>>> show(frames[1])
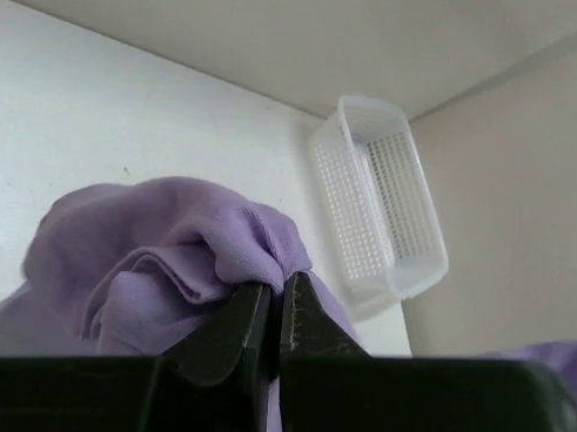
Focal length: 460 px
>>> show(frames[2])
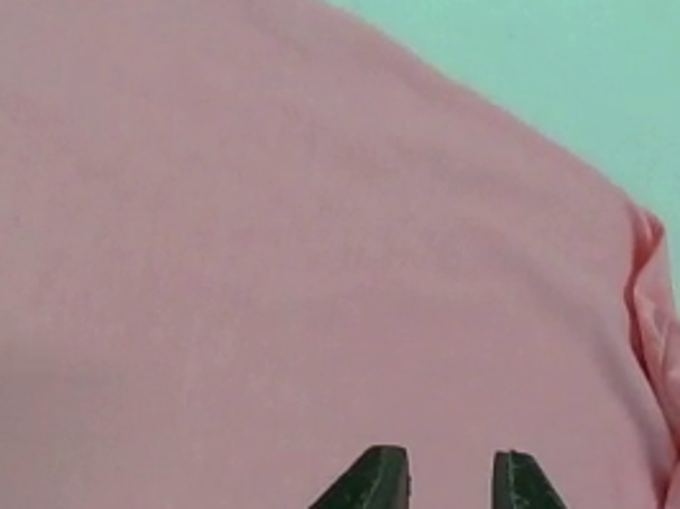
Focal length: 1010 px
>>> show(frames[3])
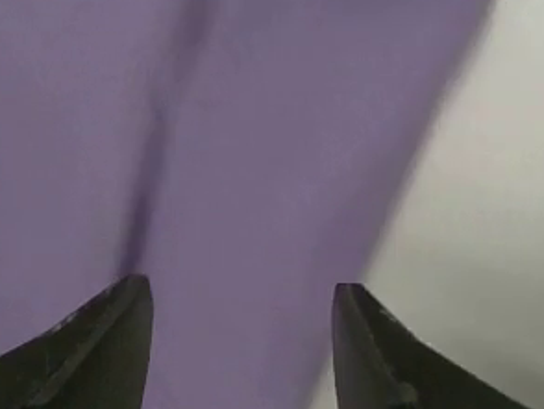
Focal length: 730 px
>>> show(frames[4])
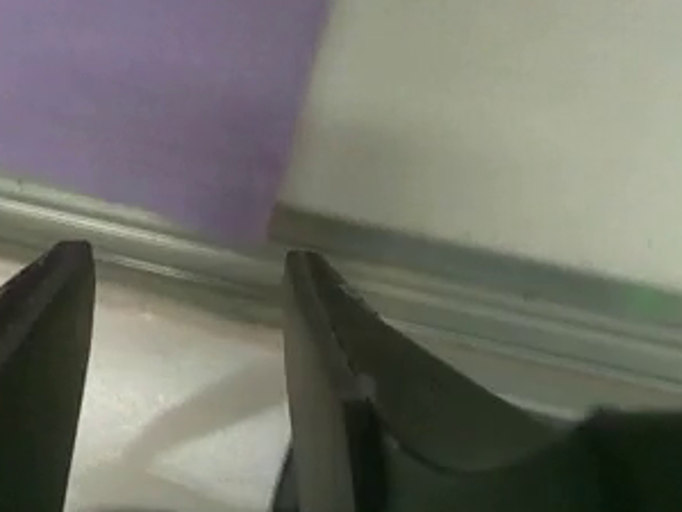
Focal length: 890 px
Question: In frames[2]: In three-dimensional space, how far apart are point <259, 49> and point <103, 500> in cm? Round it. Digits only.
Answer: 12

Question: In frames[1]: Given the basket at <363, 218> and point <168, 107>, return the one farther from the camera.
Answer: basket at <363, 218>

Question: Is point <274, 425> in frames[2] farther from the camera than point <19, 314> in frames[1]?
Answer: No.

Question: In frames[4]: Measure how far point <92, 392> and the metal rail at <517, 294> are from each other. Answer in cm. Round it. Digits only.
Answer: 11

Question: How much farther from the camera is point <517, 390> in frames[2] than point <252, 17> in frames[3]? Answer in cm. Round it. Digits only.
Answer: 10

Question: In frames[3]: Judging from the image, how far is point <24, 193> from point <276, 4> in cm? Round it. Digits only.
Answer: 14

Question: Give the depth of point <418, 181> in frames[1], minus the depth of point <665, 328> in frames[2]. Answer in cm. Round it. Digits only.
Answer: 49

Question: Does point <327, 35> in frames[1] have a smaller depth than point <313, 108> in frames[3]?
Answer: No.

